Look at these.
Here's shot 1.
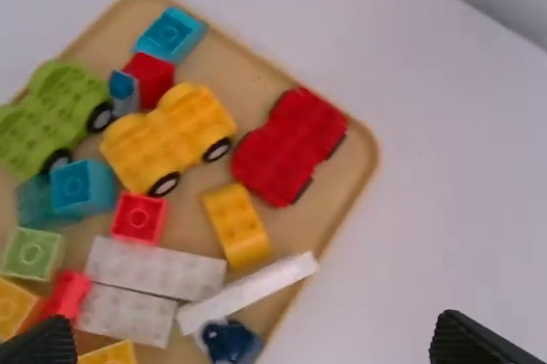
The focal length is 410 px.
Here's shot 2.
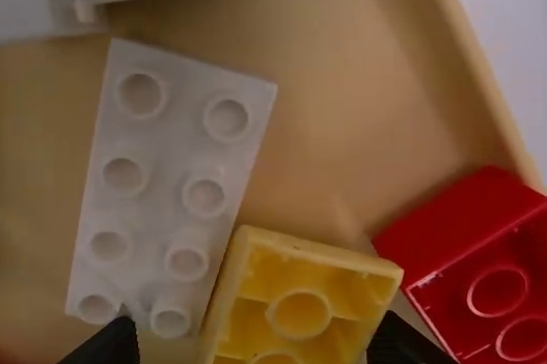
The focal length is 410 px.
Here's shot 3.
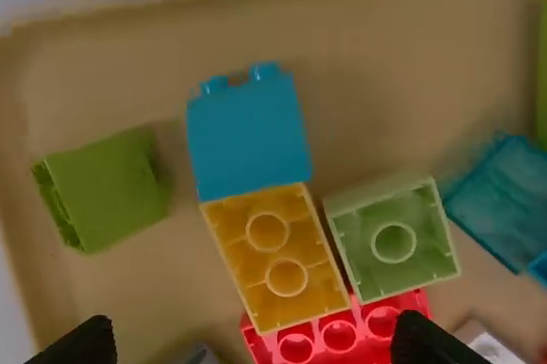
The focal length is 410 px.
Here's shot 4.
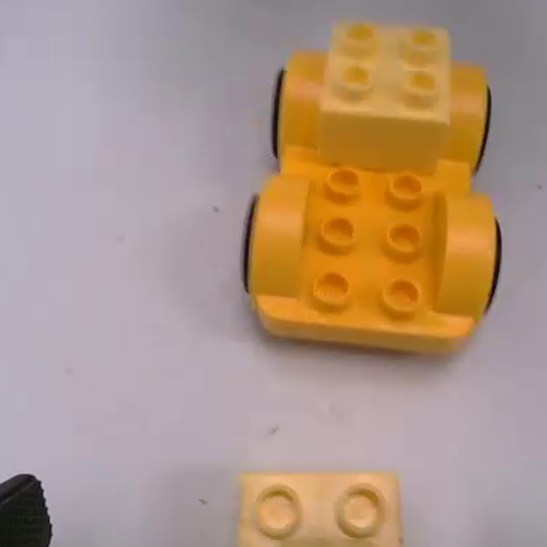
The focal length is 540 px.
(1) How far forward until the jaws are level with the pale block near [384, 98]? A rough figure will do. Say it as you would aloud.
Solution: seven centimetres
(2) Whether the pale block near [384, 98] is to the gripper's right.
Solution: yep
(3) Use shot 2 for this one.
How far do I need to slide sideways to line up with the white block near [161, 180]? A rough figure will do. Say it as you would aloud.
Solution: two centimetres left
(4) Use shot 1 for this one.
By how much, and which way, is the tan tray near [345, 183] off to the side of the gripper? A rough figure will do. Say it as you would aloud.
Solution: seven centimetres right
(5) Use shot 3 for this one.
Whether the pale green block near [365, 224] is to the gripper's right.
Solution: yep
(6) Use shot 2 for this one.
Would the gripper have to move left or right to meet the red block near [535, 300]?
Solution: right
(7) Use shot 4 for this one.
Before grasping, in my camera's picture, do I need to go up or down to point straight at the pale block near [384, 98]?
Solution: up
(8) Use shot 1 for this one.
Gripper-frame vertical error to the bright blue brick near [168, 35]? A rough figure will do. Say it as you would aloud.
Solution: four centimetres up
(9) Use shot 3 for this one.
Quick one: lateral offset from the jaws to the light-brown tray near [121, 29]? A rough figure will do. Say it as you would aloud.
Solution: five centimetres left
